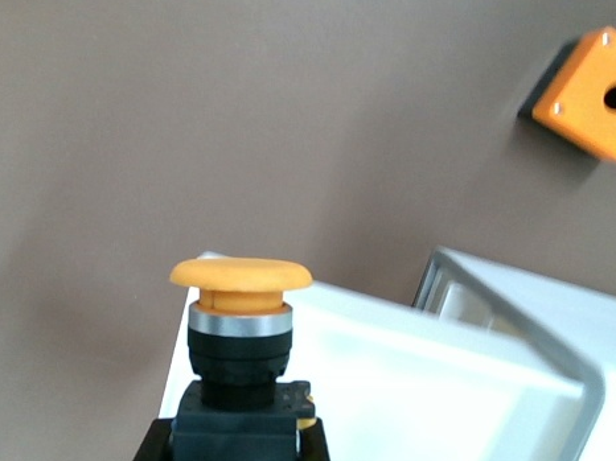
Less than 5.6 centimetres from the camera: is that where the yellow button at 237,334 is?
Nope.
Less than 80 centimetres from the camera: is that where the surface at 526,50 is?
Yep.
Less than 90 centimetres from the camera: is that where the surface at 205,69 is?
Yep.
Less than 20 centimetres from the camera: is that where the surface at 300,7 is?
Nope.
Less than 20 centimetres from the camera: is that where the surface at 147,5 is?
Nope.
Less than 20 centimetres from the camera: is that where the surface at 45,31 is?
Nope.
